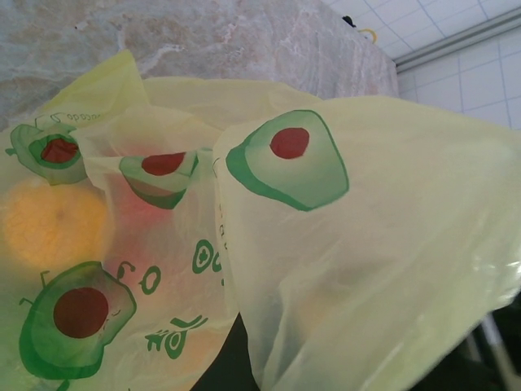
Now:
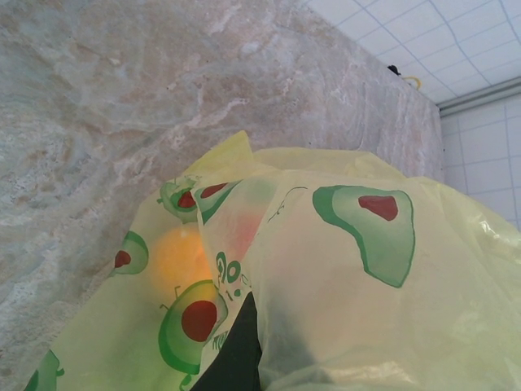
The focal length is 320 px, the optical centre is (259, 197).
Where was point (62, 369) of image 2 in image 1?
out of view
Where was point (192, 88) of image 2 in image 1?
[110, 29]
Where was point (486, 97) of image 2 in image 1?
[441, 50]
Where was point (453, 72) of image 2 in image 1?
[409, 24]
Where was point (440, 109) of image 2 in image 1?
[397, 65]
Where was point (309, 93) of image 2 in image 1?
[256, 41]
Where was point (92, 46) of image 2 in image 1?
out of view
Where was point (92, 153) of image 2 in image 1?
out of view
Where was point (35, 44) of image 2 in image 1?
out of view
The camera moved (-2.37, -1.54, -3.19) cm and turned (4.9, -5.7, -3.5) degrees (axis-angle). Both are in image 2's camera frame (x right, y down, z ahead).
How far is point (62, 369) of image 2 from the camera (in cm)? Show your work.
Match in image 1: out of view, so can't triangulate
Depth ≈ 20.8 cm
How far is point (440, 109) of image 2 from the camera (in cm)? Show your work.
Match in image 1: (397, 65)
Lens distortion: small
With the camera's turn undone = (397, 65) rotated by (-4.9, 5.7, 3.5) degrees = (439, 100)
Parallax in y = 100 - 109 = -9 px, too small to triangulate
Depth ≈ 82.0 cm
